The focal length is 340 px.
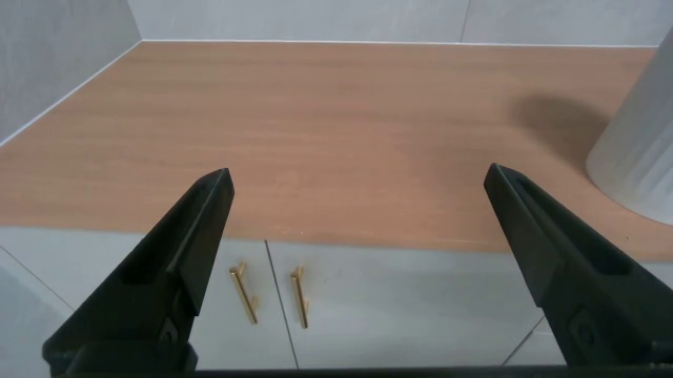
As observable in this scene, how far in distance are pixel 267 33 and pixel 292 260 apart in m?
0.63

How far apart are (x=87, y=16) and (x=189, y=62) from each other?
20.7cm

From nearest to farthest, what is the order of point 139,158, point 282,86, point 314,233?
point 314,233, point 139,158, point 282,86

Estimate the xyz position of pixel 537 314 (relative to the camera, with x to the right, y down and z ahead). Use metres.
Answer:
(0.321, 0.192, 0.529)

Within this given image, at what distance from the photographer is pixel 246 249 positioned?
443 mm

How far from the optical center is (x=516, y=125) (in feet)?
1.93

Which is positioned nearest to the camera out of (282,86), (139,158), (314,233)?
(314,233)

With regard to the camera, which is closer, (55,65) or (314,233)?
(314,233)

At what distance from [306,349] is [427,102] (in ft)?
1.82

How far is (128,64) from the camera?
0.76 m

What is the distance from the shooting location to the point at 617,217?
0.42 meters

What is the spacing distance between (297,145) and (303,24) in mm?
438

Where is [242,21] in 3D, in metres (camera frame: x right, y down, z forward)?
(-0.221, -0.416, 0.823)

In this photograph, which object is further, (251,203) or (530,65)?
(530,65)

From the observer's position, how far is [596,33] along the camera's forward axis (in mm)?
794

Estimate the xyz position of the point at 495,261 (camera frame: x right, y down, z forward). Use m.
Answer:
(0.205, 0.088, 0.428)

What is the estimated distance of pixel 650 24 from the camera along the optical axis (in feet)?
2.56

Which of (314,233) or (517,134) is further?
(517,134)

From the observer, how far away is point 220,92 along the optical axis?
0.66 metres

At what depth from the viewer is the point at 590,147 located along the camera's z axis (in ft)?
1.75

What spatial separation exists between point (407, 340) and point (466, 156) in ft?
1.19

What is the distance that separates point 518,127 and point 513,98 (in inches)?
4.44

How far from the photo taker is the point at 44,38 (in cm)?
60.6
